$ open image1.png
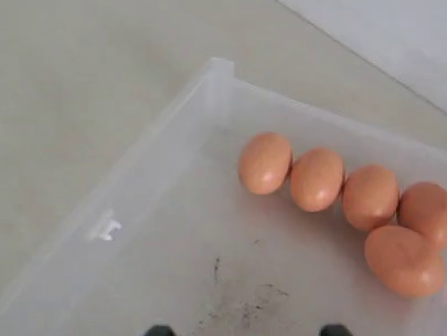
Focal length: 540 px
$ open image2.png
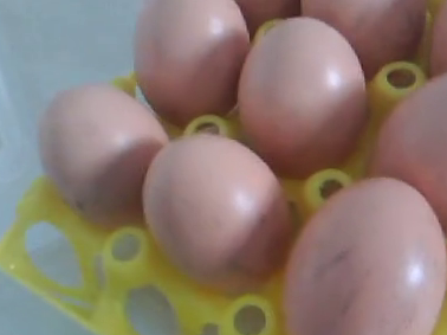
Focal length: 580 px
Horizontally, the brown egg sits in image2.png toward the right.
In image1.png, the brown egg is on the right.
